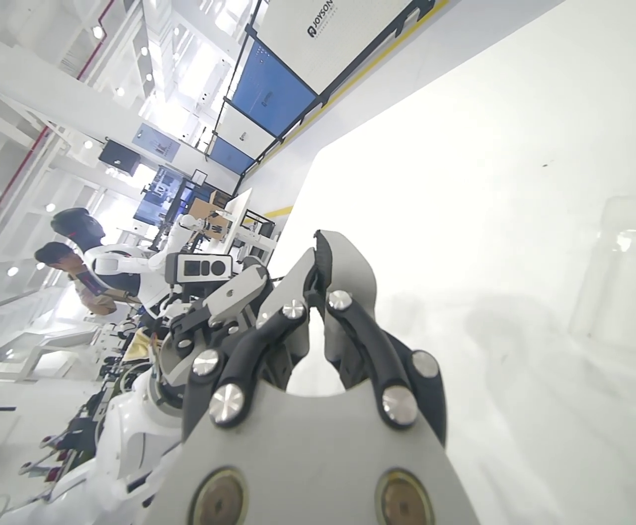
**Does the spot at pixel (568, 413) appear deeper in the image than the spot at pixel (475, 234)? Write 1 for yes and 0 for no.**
0

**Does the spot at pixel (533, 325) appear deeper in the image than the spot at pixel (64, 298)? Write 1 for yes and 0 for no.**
0

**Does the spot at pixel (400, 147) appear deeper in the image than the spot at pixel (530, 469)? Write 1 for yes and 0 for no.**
1

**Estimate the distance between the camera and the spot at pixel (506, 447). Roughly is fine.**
0.16 m.

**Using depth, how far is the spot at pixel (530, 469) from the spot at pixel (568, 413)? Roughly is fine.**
0.05 m.

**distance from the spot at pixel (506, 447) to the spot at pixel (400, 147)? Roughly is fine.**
0.40 m.

